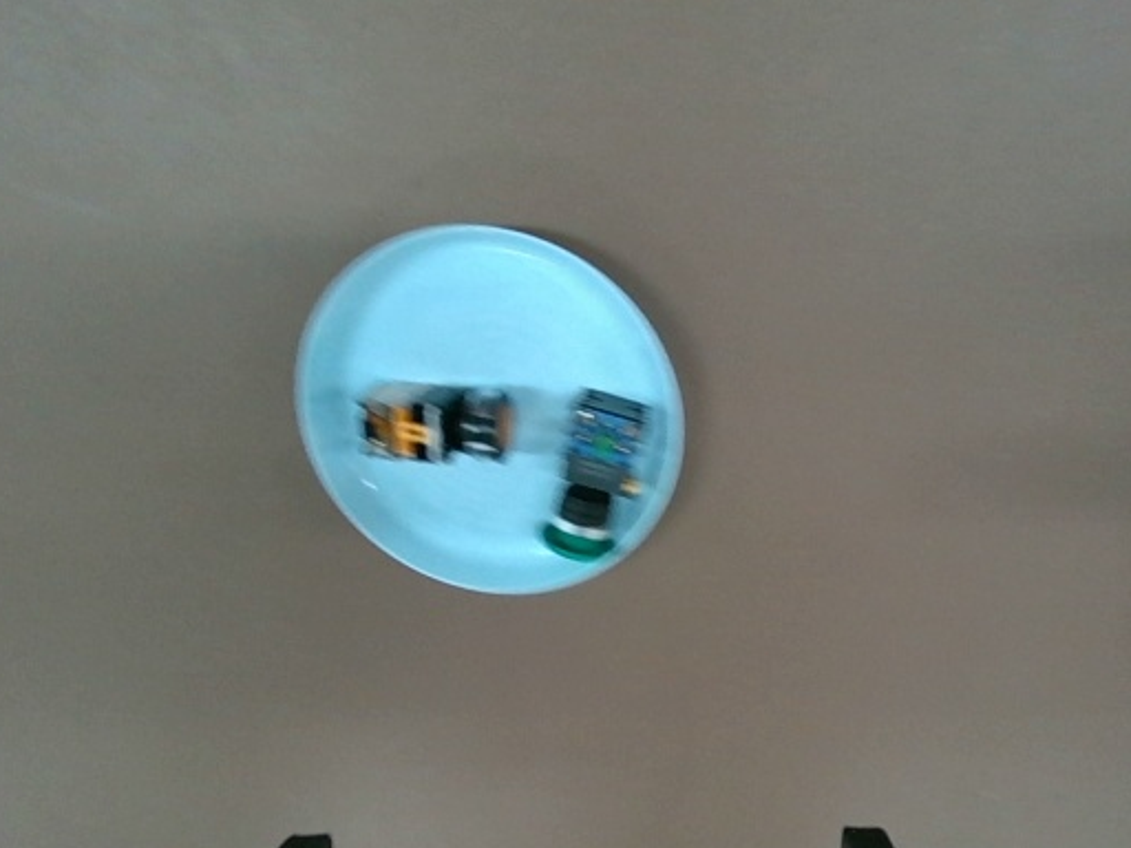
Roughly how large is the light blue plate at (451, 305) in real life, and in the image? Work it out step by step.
True size ≈ 18.7 cm
Opposite edges: (309, 319), (667, 498)
Size in the image = sqrt((667 - 309)^2 + (498 - 319)^2) = 400 px
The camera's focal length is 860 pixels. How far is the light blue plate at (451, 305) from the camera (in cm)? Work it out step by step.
Depth = focal length * true size / size in the image = 860 * 18.7 / 400 = 40.2 cm
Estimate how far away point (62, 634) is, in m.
0.510
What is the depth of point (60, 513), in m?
0.473
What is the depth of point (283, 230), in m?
0.396
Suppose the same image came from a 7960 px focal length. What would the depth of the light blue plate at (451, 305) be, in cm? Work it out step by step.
Depth = focal length * true size / size in the image = 7960 * 18.7 / 400 = 372.1 cm
